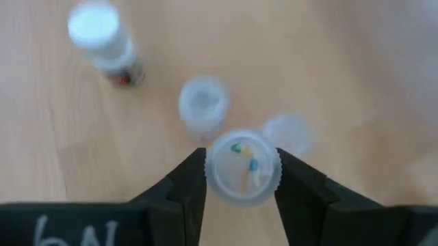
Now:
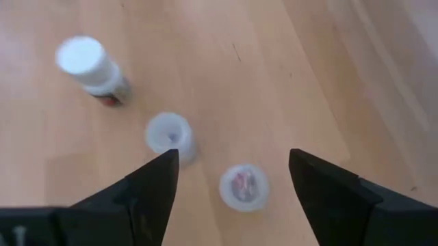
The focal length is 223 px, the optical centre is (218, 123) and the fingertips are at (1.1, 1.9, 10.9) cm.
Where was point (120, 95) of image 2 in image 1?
[134, 71]
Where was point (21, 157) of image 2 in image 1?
[26, 152]
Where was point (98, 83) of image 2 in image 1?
[114, 55]
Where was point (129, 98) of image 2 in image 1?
[141, 76]
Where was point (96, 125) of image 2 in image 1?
[108, 109]
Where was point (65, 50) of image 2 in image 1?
[78, 18]
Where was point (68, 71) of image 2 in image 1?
[81, 40]
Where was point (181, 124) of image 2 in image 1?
[216, 89]
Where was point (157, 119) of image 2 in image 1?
[188, 85]
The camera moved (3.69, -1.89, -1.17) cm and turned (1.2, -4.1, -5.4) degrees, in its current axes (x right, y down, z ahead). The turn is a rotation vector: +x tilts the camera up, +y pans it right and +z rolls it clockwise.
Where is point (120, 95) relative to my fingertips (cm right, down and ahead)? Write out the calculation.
Same point in image 1: (134, 71)
Lens distortion: small
Corrected for the turn = (134, 71) rotated by (-1.2, 4.1, 5.4) degrees = (157, 70)
Disparity in x = 157 − 120 = 37 px
Pixels from centre = 157 − 218 = -61 px
Depth = (focal length × move right − pixels from centre × move ahead) / disparity = (223 × 3.69 − (-61) × (-1.17)) / 37 = (822.87 − 71.37) / 37 = 751.5 / 37 = 20.3 cm
Right of the camera = (x − centre x) × depth / focal length = (120 − 218) × 20.3 / 223 = -8.9 cm
Down from the camera = (y − centre y) × depth / focal length = (95 − 123) × 20.3 / 223 = -2.5 cm
Offset = (right, down, depth) − fingertips = (-8.9, -2.5, 20.3) − (1.1, 1.9, 10.9) = (-10.0, -4.4, 9.4) cm
Between the fingers? no
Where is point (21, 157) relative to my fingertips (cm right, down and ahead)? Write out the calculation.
Same point in image 1: (26, 152)
Lens distortion: small
Corrected for the turn = (26, 152) rotated by (-1.2, 4.1, 5.4) degrees = (50, 138)
Disparity in x = 50 − 21 = 29 px
Pixels from centre = 50 − 218 = -168 px
Depth = (focal length × move right − pixels from centre × move ahead) / disparity = (223 × 3.69 − (-168) × (-1.17)) / 29 = (822.87 − 196.56) / 29 = 626.31 / 29 = 21.6 cm
Right of the camera ≈ -19.3 cm
Down from the camera ≈ 3.3 cm
Offset = (right, down, depth) − fingertips = (-19.3, 3.3, 21.6) − (1.1, 1.9, 10.9) = (-20.4, 1.4, 10.7) cm
Between the fingers? no
